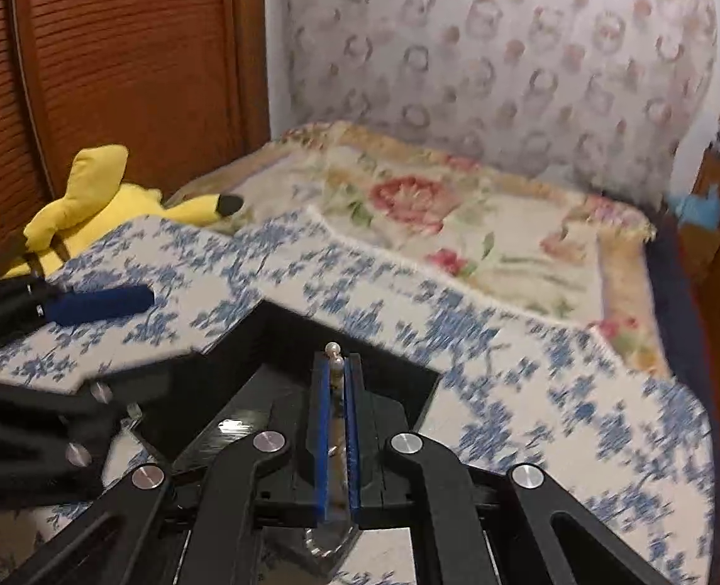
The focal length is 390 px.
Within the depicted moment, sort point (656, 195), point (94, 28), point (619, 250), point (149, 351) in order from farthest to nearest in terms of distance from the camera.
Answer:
point (656, 195) → point (619, 250) → point (94, 28) → point (149, 351)

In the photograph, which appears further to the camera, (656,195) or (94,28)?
(656,195)

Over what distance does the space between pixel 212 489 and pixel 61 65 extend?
95.8cm

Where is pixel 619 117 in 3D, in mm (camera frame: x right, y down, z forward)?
(1293, -828, 1446)

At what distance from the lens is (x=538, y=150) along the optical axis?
175.1 cm

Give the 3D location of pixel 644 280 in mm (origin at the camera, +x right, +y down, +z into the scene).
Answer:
(761, -20, 831)

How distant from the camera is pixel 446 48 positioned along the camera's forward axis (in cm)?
161.0

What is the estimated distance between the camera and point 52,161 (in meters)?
0.64

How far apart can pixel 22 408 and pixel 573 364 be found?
354mm

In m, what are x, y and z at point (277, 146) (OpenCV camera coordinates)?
(-0.280, -0.501, 1.243)

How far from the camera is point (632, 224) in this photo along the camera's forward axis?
1.01 m

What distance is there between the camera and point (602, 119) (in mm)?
1494

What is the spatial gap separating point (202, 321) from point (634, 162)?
6.828ft

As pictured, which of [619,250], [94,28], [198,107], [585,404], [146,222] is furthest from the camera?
[198,107]

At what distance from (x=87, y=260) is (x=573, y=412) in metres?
0.51

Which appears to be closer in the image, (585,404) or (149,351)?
(585,404)

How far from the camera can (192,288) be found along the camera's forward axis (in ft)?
1.13

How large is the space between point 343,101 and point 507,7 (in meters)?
1.05

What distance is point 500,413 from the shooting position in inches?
10.21

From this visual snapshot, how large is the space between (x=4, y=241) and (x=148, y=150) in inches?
22.82

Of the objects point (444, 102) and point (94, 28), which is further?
point (444, 102)

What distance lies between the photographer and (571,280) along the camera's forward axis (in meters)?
0.83

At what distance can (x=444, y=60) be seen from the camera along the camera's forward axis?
5.430ft
